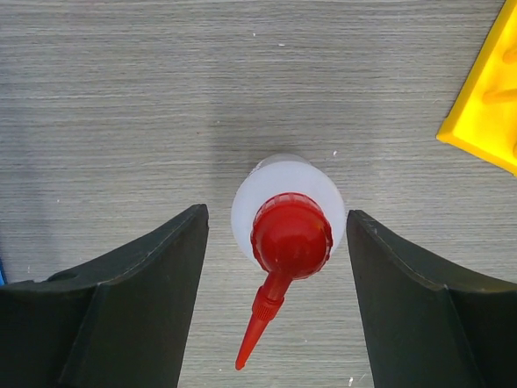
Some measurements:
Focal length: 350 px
Question: Which direction, right or left, gets the red-capped squeeze bottle over to the yellow holed rack @ (x=504, y=119)? Return JSON.
Answer: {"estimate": "right"}

Question: From the red-capped squeeze bottle, is the yellow holed rack @ (x=504, y=119) down or up in the frame? Return JSON.
Answer: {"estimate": "up"}

Question: Is the red-capped squeeze bottle farther from the camera than the yellow holed rack @ (x=504, y=119)? Answer farther if so, closer if not. Return JSON.
Answer: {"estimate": "closer"}

